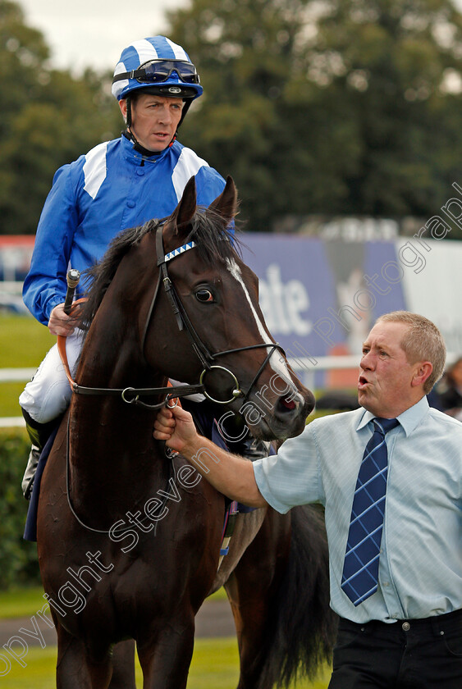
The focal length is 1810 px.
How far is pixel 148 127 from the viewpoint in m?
6.69

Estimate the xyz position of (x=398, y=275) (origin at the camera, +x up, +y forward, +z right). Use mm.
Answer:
(908, 23703, 2193)

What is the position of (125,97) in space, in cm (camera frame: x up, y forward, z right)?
(92, 671, -39)

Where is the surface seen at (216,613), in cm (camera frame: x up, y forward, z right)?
(-198, 1336, -11)

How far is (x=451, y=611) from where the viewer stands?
537cm

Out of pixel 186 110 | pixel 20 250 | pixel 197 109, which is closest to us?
pixel 186 110

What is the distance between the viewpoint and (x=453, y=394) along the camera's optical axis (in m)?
15.2

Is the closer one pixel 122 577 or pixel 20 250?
pixel 122 577

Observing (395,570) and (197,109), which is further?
(197,109)

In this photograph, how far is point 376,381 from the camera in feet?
18.4

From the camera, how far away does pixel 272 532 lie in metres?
7.90

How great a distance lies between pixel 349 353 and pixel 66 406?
55.2 ft

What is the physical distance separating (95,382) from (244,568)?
2.20 m

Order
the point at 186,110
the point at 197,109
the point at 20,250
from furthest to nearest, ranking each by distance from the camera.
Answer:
1. the point at 197,109
2. the point at 20,250
3. the point at 186,110

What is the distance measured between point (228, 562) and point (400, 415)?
71.7 inches

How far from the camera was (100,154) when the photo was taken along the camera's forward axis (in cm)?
675

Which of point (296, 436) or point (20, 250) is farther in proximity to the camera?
point (20, 250)

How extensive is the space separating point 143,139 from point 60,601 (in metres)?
1.76

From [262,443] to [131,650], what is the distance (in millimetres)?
978

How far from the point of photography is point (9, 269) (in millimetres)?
56500

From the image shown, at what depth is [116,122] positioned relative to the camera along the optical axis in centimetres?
7844

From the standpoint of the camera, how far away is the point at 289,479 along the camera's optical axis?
19.5 ft

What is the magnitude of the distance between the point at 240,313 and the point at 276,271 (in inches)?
634
